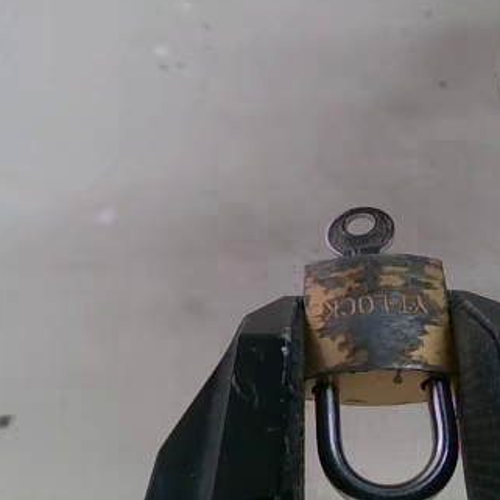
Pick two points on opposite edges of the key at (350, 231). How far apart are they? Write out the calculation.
Real span ≈ 1.2 cm
Edges: (325, 234), (395, 227)
Span in pixels = sqrt((395 - 325)^2 + (234 - 227)^2) = 70 px
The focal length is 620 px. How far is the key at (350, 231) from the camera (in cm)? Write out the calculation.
Depth = focal length * real span / span in pixels = 620 * 1.2 / 70 = 10.6 cm
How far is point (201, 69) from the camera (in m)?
0.23
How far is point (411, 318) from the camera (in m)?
0.09
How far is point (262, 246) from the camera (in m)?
0.18
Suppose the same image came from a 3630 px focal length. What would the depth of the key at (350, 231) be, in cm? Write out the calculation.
Depth = focal length * real span / span in pixels = 3630 * 1.2 / 70 = 62.2 cm
